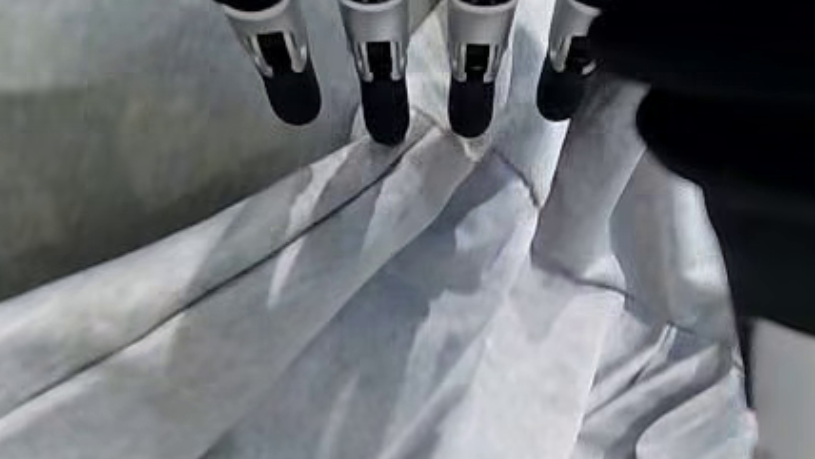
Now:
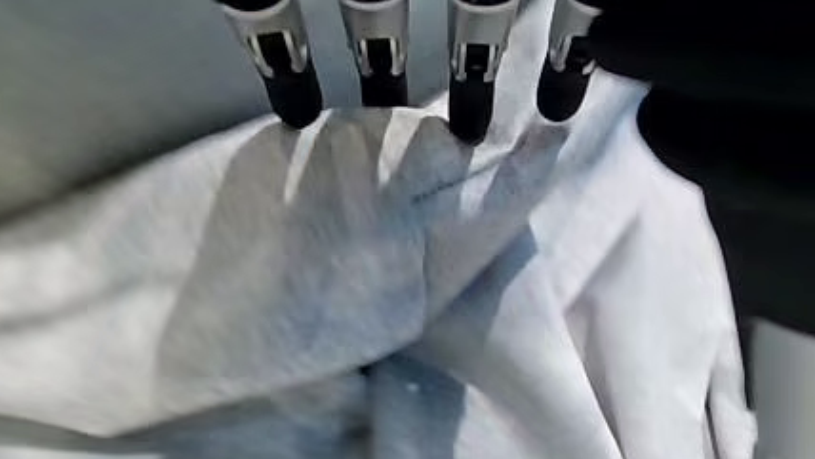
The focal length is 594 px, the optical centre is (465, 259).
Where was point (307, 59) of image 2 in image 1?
on the gripper
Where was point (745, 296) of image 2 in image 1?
on the gripper
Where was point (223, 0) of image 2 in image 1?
on the gripper
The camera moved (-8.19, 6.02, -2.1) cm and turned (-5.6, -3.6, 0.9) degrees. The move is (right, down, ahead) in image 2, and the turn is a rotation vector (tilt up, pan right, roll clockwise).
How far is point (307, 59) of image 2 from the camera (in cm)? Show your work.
Match in image 1: it moves with the camera, so can't triangulate
Estimated depth: about 13.0 cm
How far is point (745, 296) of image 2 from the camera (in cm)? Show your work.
Match in image 1: it moves with the camera, so can't triangulate
Estimated depth: about 6.9 cm
